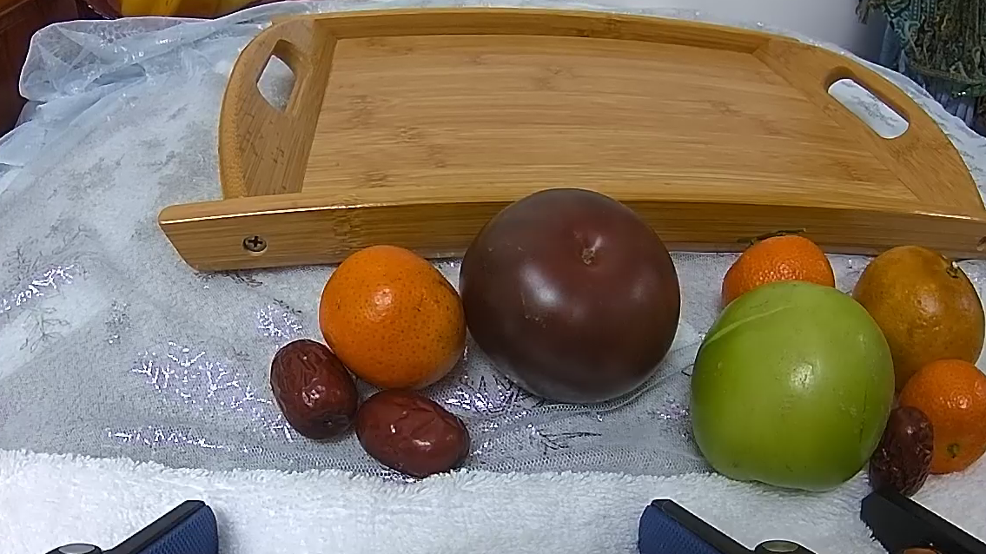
Q1. What is the distance between the camera and the green fruit seen at [794, 368] in mm?
A1. 138 millimeters.

Q2. Exceeds 40 millimeters in width: the dark purple fruit seen at [567, 286]? True or false?
A2. True.

Q3. Which is closer to the camera if you compare the bamboo tray and the dark purple fruit seen at [567, 286]?
A3. The dark purple fruit.

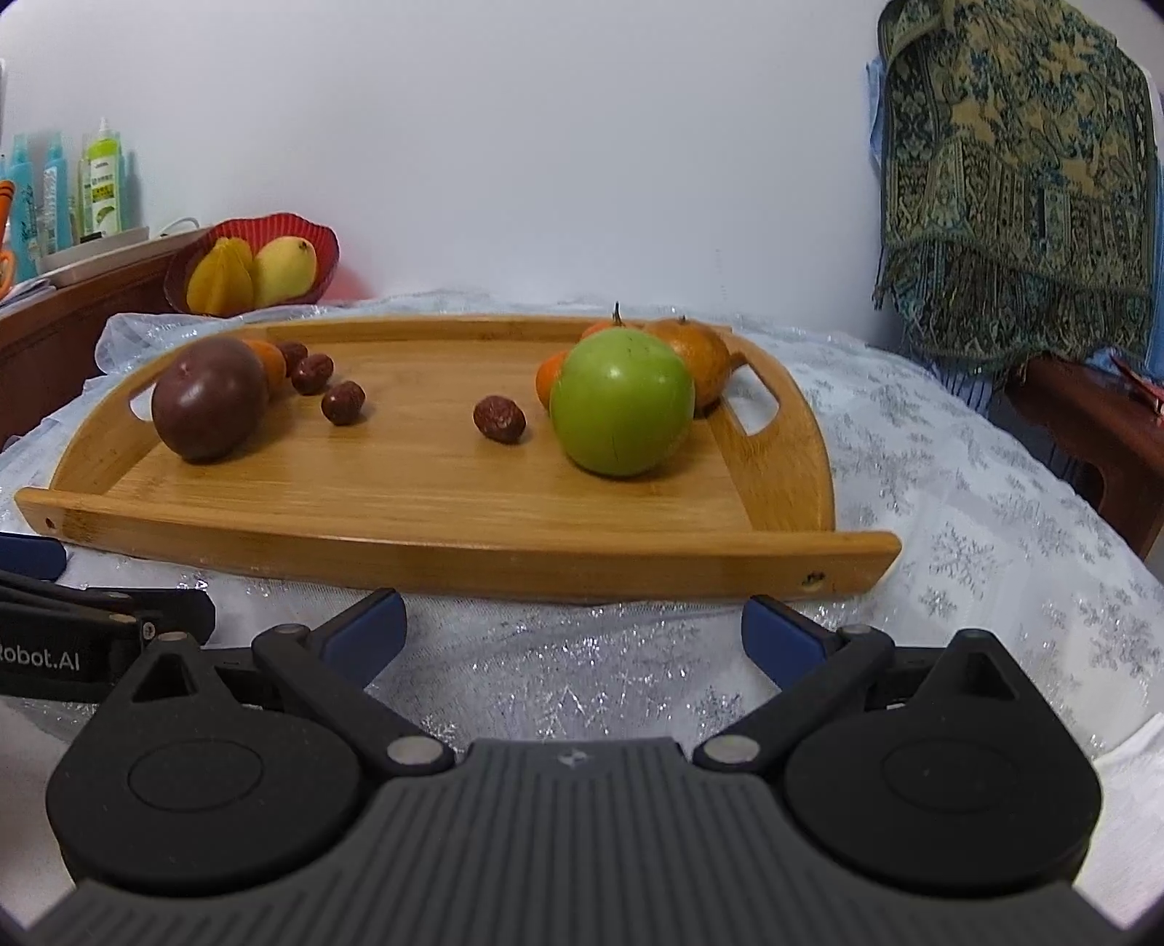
Q4. What is the distance between the camera and the green apple in mm?
A4. 197 millimeters.

Q5. Exceeds 100 millimeters in width: the green apple? True or false?
A5. False.

Q6. Which is closer to the camera if you compare the wooden tray and the patterned fringed cloth?
A6. The wooden tray.

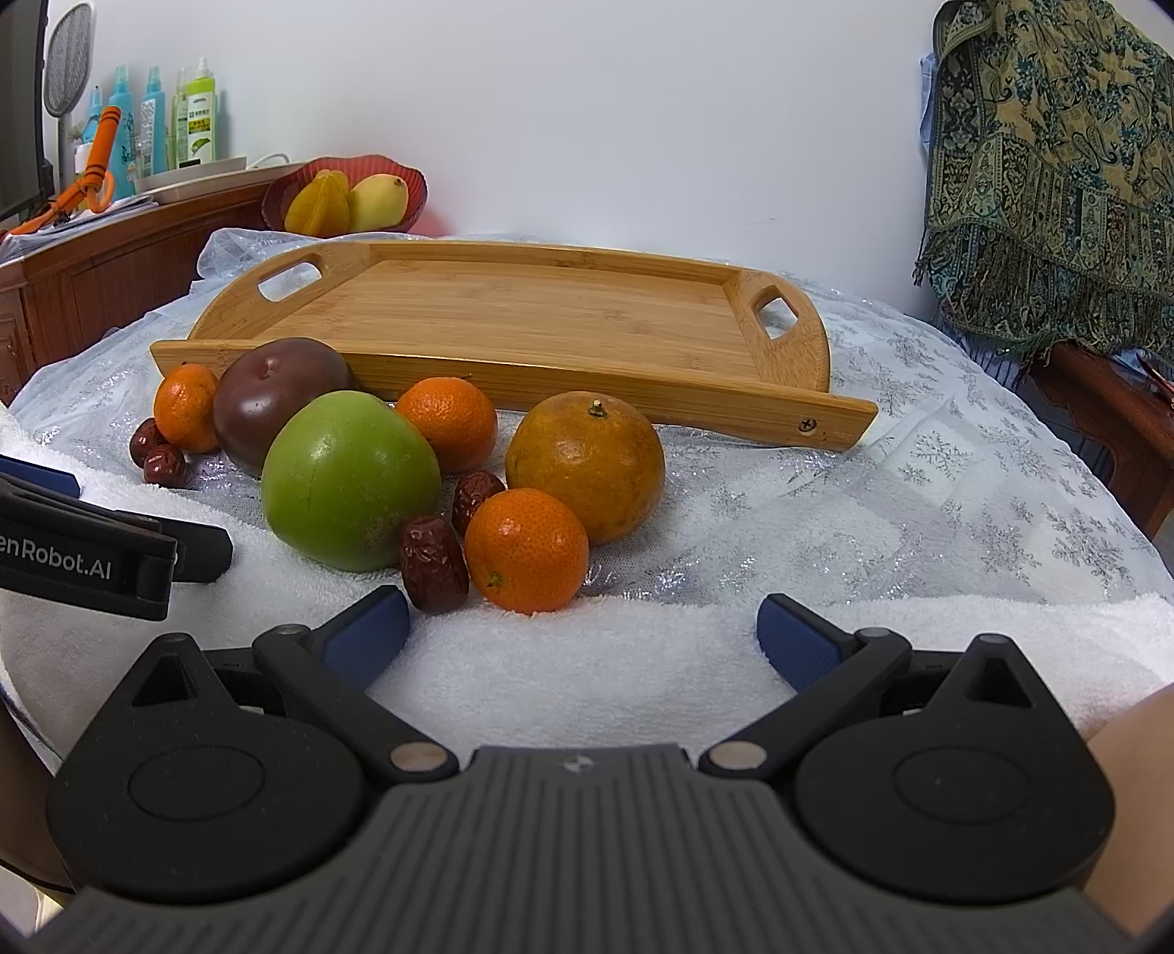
Q7. What is the distance between the camera and the dark purple fruit seen at [434, 568] in mm?
A7. 144 millimeters.

Q8. Which is closer to the camera if you compare the wooden tray and the large orange seen at [527, 555]?
A8. The large orange.

